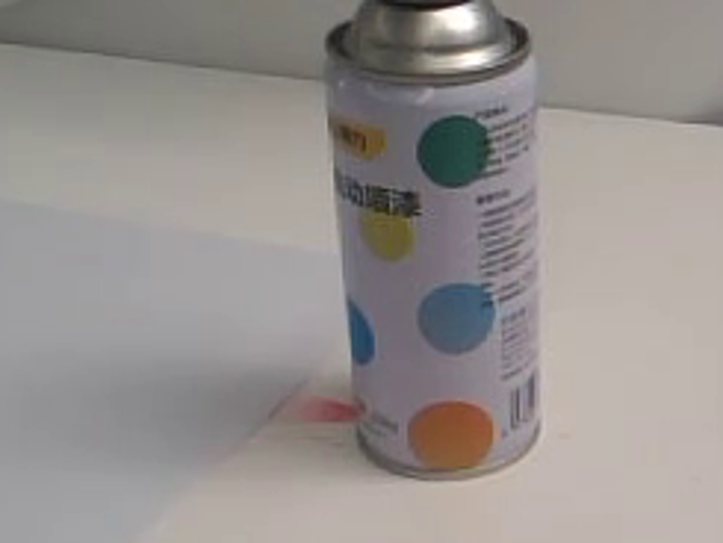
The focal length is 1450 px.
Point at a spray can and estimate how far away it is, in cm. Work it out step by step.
Position in the image: (429, 69)
Edges: (338, 193), (536, 190)
Span in the image = √((536 - 338)² + (193 - 190)²) = 198 px
Physical span ≈ 5.7 cm
Depth = focal length × physical span / span in the image = 1450 × 5.7 / 198 = 41.7 cm
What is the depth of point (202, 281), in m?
0.573
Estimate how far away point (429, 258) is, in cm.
41.8
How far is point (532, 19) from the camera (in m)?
0.710
